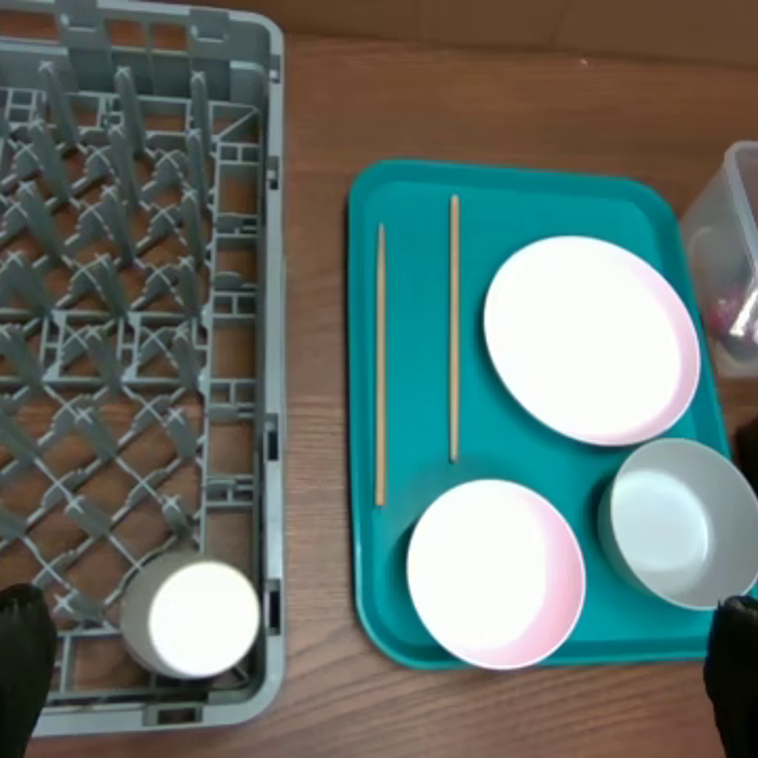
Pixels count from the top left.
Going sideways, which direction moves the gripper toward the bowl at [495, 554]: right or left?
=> Right
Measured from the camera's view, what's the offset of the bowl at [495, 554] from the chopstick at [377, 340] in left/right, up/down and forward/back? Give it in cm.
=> Right: 8.2 cm; down: 15.1 cm; back: 6.6 cm
